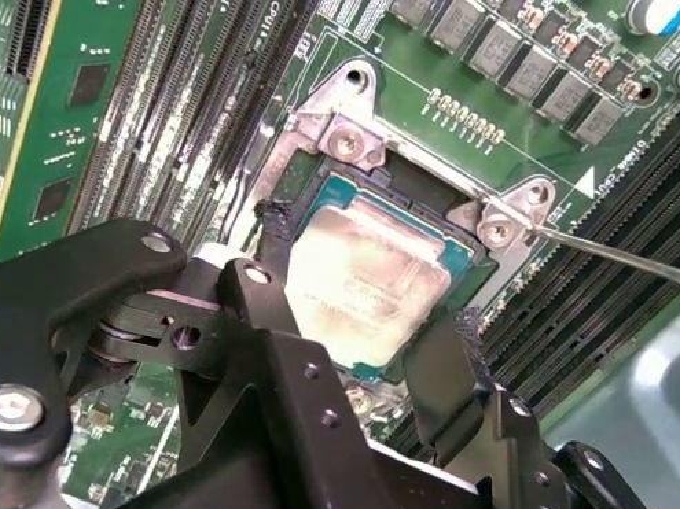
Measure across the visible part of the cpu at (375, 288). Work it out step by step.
Physical size ≈ 4.3 cm
Endpoints: (296, 244), (426, 316)
Apparent size = √((426 - 296)² + (316 - 244)²) = 149 px
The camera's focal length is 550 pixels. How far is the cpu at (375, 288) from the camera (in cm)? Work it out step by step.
Depth = focal length · physical size / apparent size = 550 · 4.3 / 149 = 15.9 cm
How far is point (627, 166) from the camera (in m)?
0.138
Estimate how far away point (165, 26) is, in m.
0.121
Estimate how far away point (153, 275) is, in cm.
9.8
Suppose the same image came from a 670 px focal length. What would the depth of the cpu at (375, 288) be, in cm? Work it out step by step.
Depth = focal length · physical size / apparent size = 670 · 4.3 / 149 = 19.3 cm
